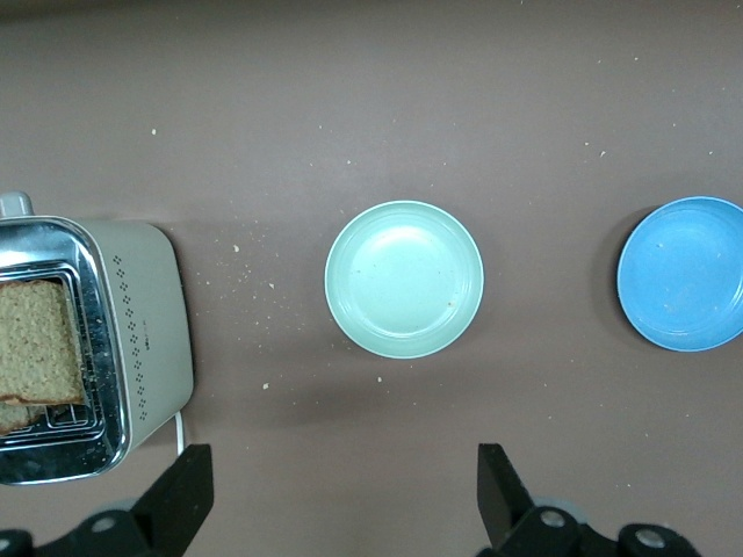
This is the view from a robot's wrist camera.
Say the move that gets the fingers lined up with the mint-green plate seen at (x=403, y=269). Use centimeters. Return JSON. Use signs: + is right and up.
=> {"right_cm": 4.6, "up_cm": 4.4}
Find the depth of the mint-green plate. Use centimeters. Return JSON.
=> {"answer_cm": 57.8}
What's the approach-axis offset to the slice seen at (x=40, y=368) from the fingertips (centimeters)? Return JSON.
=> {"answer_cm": 22.6}
